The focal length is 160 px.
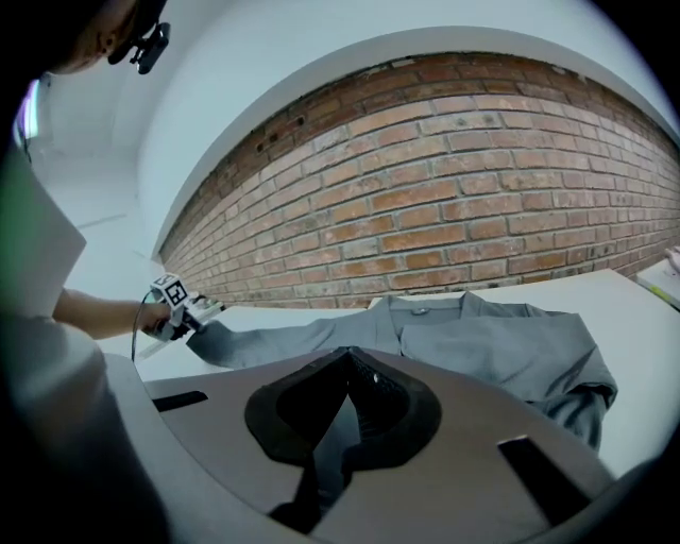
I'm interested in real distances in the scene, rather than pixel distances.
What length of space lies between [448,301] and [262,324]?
56.1cm

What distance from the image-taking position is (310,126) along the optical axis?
1.313ft

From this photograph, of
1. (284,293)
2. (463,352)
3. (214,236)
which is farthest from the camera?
(214,236)

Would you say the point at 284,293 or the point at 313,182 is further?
the point at 284,293

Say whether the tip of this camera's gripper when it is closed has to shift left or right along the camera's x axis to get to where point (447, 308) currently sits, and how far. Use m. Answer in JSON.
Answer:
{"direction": "right", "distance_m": 0.225}

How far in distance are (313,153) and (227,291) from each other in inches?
34.64

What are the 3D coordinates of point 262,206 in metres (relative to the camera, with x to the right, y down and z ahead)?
(-0.328, -0.251, 0.552)

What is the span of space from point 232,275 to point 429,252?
0.924 m

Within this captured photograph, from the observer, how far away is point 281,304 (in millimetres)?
679

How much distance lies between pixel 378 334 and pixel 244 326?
49.1 centimetres

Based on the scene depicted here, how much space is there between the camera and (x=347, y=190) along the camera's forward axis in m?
0.435

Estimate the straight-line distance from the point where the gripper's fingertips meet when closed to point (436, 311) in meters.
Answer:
0.295

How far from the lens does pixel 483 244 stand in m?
0.355

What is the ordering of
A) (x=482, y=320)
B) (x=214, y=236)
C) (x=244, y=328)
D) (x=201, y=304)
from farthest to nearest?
(x=201, y=304) > (x=214, y=236) > (x=244, y=328) > (x=482, y=320)

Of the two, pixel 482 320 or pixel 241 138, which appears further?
pixel 241 138

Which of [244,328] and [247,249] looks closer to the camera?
[244,328]

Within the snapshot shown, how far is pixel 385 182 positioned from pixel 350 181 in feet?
0.329

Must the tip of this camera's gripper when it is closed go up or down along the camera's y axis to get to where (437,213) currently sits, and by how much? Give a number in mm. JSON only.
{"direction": "up", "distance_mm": 207}

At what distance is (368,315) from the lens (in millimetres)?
378

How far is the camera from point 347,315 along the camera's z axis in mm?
412

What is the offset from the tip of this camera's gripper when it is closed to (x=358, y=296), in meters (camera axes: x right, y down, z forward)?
(0.043, 0.033, 0.427)

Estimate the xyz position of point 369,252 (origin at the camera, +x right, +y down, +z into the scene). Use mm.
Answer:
(64, -57, 473)

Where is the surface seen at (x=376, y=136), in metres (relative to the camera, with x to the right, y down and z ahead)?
(0.078, -0.370, 0.359)

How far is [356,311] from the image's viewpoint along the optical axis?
435 millimetres

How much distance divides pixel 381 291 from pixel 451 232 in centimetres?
26.7

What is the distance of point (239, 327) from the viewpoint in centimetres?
50.7

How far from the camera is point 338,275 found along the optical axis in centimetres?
53.3
